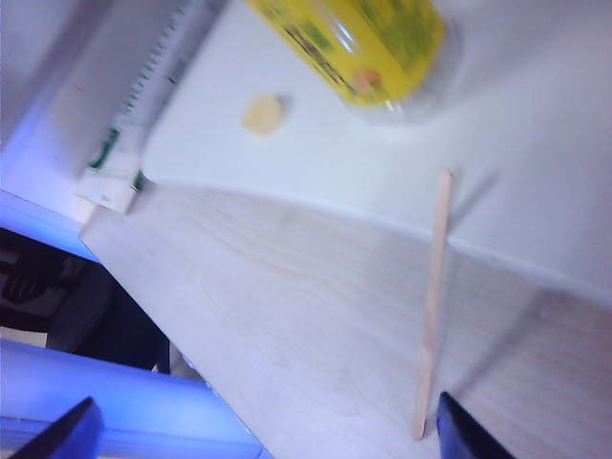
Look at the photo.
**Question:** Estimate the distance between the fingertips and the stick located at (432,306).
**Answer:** Roughly 16.6 centimeters.

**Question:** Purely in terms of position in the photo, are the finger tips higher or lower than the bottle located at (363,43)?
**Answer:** In the photo, the finger tips appear lower than the bottle located at (363,43).

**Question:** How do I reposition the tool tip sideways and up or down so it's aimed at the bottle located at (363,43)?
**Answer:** Translate 2.9 centimeters right and 5.0 centimeters up.

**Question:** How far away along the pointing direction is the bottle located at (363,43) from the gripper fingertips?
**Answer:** The bottle located at (363,43) is 14.6 centimeters ahead.

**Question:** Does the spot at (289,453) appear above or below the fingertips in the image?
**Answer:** The spot at (289,453) appears below the fingertips in the image.

